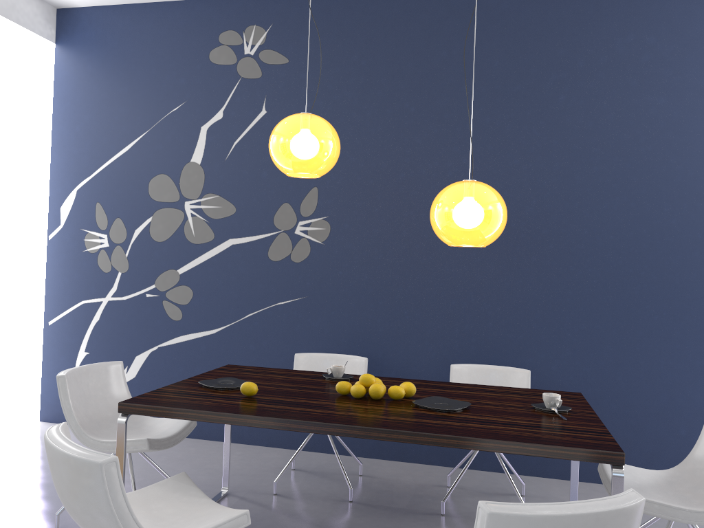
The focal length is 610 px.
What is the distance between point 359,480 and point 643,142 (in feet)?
9.69

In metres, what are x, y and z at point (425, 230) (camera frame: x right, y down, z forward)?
(0.54, -0.24, 4.43)

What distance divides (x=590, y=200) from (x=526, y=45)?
1.18 meters

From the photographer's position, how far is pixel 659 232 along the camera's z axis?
4079 mm

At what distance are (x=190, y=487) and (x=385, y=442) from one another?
7.38 feet

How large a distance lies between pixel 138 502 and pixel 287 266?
2.52 meters

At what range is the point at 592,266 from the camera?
13.7 ft

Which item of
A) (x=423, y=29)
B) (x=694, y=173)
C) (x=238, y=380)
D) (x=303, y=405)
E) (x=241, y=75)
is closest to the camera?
(x=303, y=405)

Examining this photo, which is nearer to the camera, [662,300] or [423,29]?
[662,300]

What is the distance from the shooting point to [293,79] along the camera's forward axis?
4683 millimetres

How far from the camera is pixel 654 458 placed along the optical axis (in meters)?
4.07

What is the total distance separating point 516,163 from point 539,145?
0.20 m

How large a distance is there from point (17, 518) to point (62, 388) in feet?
2.59

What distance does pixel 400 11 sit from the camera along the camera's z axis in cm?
450

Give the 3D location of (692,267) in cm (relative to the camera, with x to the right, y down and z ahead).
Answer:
(225, 3, 403)

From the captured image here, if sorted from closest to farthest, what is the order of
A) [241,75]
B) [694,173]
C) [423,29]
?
[694,173], [423,29], [241,75]

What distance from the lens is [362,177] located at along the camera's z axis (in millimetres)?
4547

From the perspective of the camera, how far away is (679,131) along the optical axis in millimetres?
4062

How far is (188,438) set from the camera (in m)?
4.84

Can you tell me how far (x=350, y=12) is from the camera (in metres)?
4.58

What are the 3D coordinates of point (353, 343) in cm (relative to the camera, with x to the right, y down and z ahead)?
(1, 59, 455)

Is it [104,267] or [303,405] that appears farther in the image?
[104,267]

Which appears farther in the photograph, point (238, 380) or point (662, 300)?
point (662, 300)
